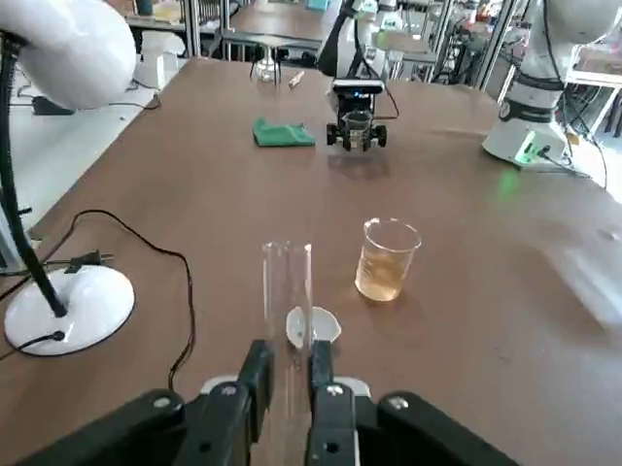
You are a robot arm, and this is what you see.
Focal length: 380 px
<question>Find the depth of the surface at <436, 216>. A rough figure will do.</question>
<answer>741 mm.</answer>
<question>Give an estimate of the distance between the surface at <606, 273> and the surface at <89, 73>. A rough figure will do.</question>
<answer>815 mm.</answer>
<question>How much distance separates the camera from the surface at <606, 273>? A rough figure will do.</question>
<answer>652 mm.</answer>
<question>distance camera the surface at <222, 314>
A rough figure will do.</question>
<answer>491 mm.</answer>
